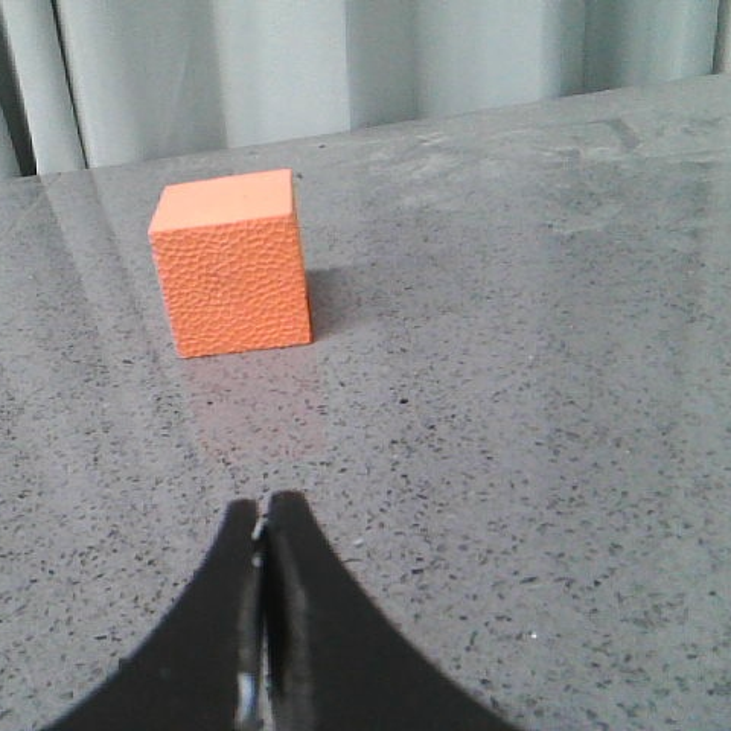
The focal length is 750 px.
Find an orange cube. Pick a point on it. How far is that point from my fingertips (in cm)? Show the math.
Where the fingertips would meet: pixel (282, 553), depth ≈ 11.7 cm
Orange cube: pixel (230, 265), depth ≈ 30.5 cm
Forward = object depth - fingertip depth = 30.5 - 11.7 = 18.8 cm
Right of the fingertips ≈ -1.6 cm
Down from the fingertips ≈ -6.5 cm
Straight-line distance = sqrt(forward^2 + right^2 + down^2) = sqrt(18.8^2 + (-1.6)^2 + (-6.5)^2) = 20.0 cm
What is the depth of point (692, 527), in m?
0.202
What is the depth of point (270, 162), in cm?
58.8
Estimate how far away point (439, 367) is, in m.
0.291
